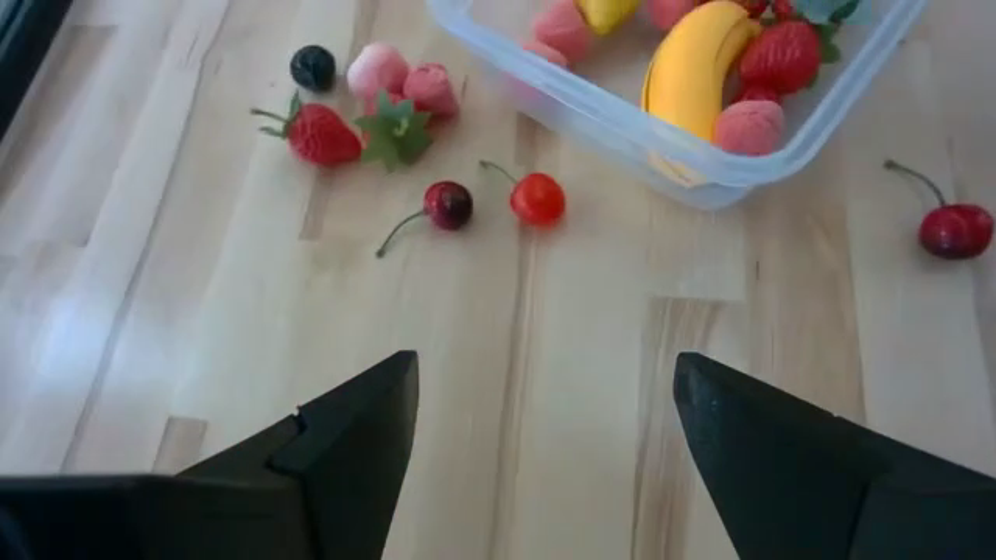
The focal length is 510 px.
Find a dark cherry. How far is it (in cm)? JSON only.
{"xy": [956, 226], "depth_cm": 19.9}
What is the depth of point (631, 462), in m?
0.203
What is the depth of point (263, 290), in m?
0.256
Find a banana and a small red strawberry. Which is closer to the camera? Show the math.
Banana: pixel (713, 31), depth: about 22.5 cm
Small red strawberry: pixel (316, 133), depth: about 25.5 cm
Compare the depths: 22.5 < 25.5
Closer: banana
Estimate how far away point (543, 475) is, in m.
0.207
